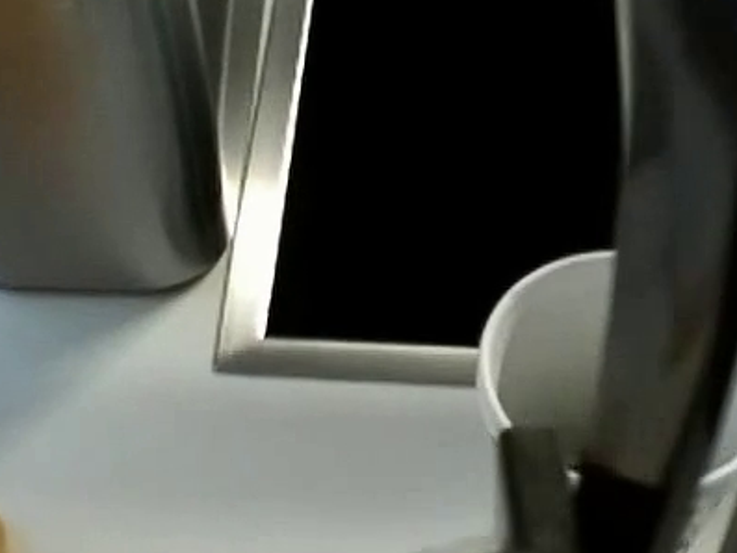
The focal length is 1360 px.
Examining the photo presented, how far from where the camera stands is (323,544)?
0.495 m

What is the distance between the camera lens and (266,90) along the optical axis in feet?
2.128

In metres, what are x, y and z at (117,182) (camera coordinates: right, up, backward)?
(-0.094, 0.035, -0.520)

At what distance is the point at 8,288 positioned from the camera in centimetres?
57.3

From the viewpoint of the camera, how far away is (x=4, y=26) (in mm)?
458

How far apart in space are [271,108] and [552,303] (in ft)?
0.845

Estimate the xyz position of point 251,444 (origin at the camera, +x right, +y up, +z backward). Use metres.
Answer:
(-0.045, -0.065, -0.524)

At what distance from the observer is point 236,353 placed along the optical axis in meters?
0.551

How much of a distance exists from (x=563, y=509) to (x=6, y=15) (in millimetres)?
359

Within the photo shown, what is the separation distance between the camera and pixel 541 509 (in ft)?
0.466

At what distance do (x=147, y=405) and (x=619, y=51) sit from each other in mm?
291

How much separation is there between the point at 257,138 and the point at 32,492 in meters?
0.201

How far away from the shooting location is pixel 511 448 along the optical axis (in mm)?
160

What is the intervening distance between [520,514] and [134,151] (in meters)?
0.387

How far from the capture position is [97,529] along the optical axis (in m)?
0.501

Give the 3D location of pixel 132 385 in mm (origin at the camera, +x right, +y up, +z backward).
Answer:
(-93, -44, -543)

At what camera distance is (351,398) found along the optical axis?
53.7 cm
